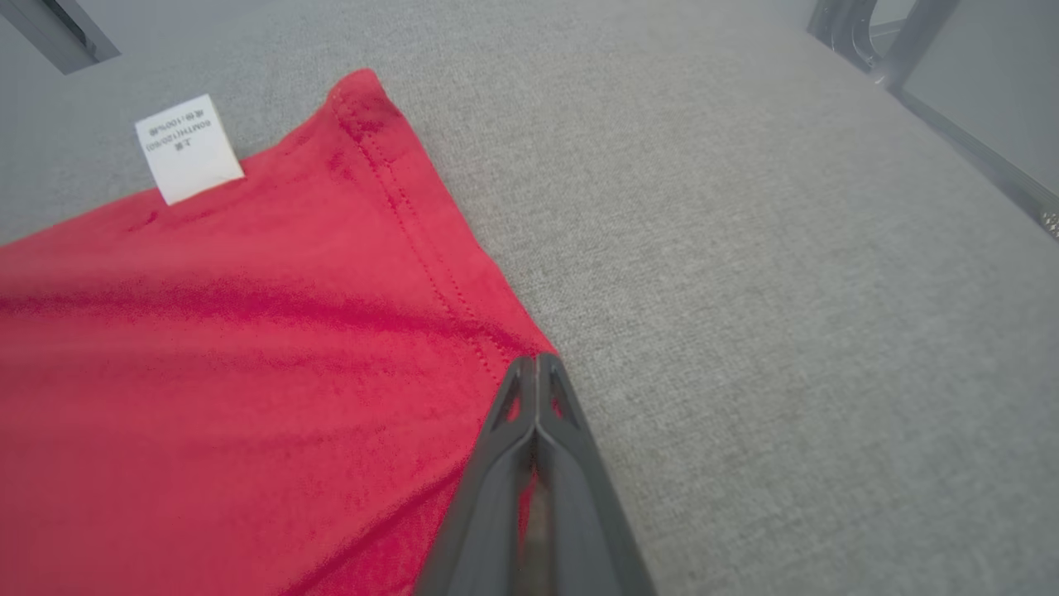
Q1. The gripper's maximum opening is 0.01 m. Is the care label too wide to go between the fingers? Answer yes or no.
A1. yes

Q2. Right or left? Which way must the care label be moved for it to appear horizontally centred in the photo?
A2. right

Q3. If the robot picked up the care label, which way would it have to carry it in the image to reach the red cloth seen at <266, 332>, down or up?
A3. down

